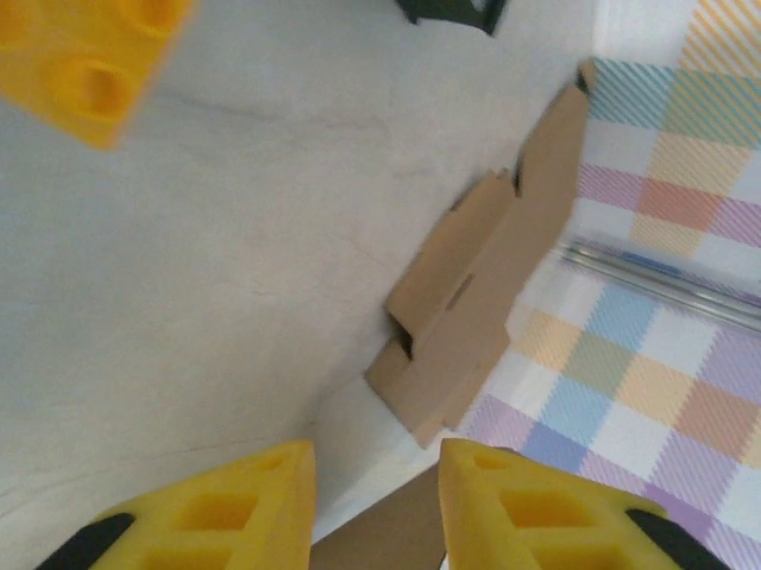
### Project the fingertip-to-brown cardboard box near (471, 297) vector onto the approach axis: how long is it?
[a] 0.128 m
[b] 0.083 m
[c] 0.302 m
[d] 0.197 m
[c]

